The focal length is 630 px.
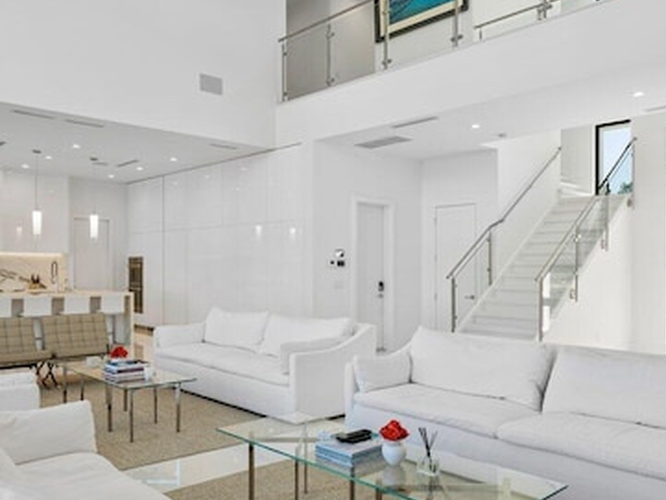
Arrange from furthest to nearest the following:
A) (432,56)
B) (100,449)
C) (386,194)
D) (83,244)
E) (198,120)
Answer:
1. (83,244)
2. (386,194)
3. (198,120)
4. (432,56)
5. (100,449)

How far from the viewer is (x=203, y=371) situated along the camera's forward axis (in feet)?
22.1

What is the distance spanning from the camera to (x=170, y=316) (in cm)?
1154

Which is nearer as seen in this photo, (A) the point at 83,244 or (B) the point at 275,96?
(B) the point at 275,96

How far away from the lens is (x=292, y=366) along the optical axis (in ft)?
18.5

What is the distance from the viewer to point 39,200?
37.8ft

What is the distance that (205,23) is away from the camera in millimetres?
8414

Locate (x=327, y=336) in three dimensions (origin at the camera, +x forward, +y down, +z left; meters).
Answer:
(6.34, 0.88, 0.05)

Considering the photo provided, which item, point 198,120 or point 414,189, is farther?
point 414,189

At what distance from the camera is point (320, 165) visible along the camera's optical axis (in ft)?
28.4

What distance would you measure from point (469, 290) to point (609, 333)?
221 centimetres

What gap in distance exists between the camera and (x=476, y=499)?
8.76 ft

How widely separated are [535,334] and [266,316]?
3.55m

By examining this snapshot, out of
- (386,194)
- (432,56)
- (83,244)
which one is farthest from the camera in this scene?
(83,244)

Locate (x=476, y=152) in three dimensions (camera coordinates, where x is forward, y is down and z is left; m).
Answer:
(9.60, -1.46, -2.17)

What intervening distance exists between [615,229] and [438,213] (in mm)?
2722

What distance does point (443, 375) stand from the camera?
4.93m

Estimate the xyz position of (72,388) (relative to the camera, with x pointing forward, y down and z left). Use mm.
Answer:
(7225, 1598, 2989)

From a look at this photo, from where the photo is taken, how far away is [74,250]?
1232 cm

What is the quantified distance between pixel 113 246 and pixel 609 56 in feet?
33.2

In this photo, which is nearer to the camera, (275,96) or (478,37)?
(478,37)

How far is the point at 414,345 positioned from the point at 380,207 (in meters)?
4.82

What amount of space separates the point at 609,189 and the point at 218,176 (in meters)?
6.41
